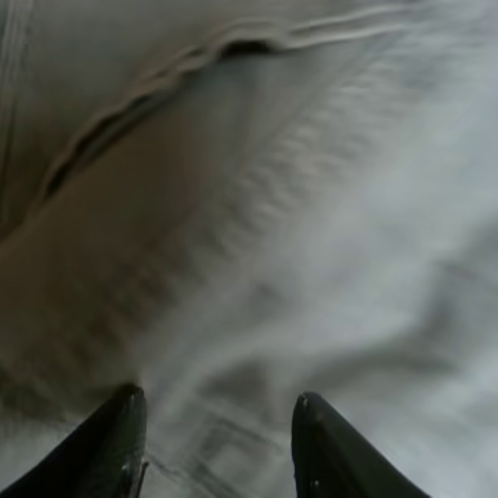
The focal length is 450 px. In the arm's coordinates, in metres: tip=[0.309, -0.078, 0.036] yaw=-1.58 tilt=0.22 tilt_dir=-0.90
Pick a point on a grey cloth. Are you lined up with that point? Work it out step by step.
Grey cloth: at (238, 202)
Going straight down, the gripper lands at: (191, 300)
Gap right in the picture ≈ 0.017 m
Gap up in the picture ≈ 0.031 m
Picture right, in the arm's axes = (cos(yaw), sin(yaw)) = (cos(-1.58), sin(-1.58)) = (-0.009, -1.000)
Picture up, in the arm's axes = (-sin(yaw), cos(yaw)) = (1.000, -0.009)
Move = gap right × picture right + gap up × picture up = 0.017 × (-0.009, -1.000) + 0.031 × (1.000, -0.009) = (0.031, -0.017) m
Target = tip + move = (0.309, -0.078) + (0.031, -0.017) = (0.340, -0.095) m
Distance to move = √(0.031² + (-0.017)²) = 0.035 m
Lined up (within 0.02 m)? 0.035 ≥ 0.02, so no
